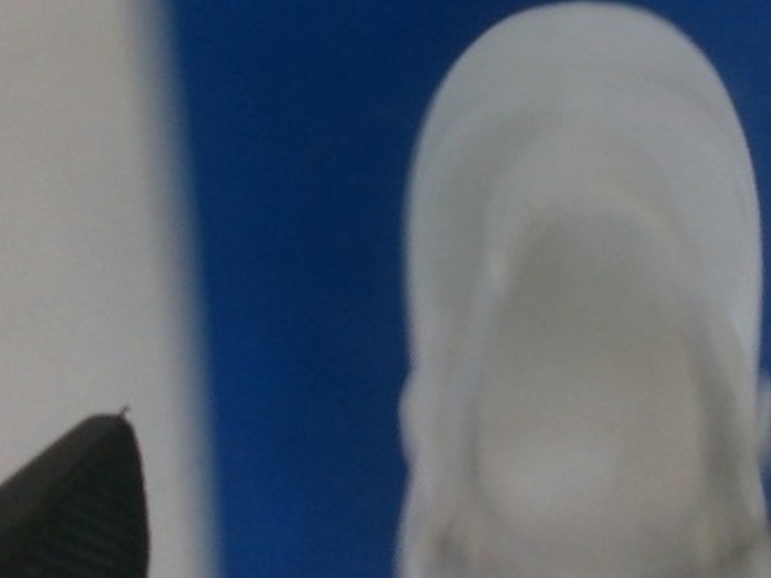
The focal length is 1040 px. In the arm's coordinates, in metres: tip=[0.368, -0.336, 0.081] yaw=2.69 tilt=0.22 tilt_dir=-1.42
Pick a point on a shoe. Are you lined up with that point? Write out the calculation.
Shoe: at (588, 519)
Where the gripper would land: (498, 338)
Gap right in the picture ≈ 0.014 m
Gap up in the picture ≈ -0.031 m
Picture right, in the arm's axes = (cos(yaw), sin(yaw)) = (cos(2.69), sin(2.69)) = (-0.900, 0.436)
Picture up, in the arm's axes = (-sin(yaw), cos(yaw)) = (-0.436, -0.900)
Move = gap right × picture right + gap up × picture up = 0.014 × (-0.900, 0.436) + (-0.031) × (-0.436, -0.900) = (0.001, 0.034) m
Goal = tip + move = (0.368, -0.336) + (0.001, 0.034) = (0.369, -0.302) m
Distance to move = √(0.001² + 0.034²) = 0.034 m
Lined up (within 0.02 m)? 0.034 ≥ 0.02, so no
